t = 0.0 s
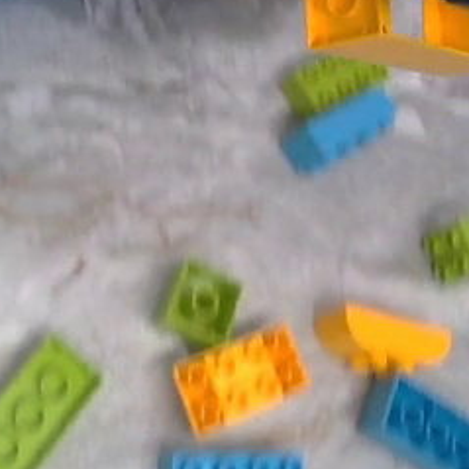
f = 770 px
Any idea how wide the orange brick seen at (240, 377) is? 3cm.
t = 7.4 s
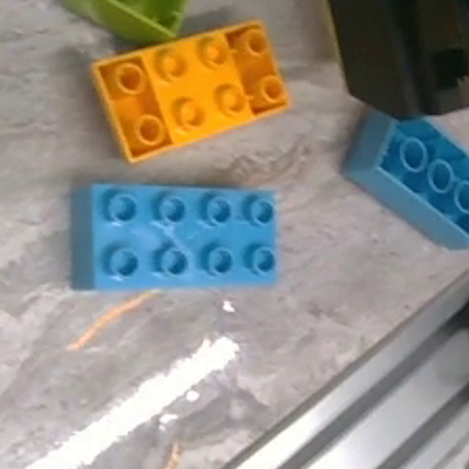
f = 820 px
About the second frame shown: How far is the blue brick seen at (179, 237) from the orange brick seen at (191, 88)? 5cm.
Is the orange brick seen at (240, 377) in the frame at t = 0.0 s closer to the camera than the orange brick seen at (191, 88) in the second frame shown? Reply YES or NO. NO.
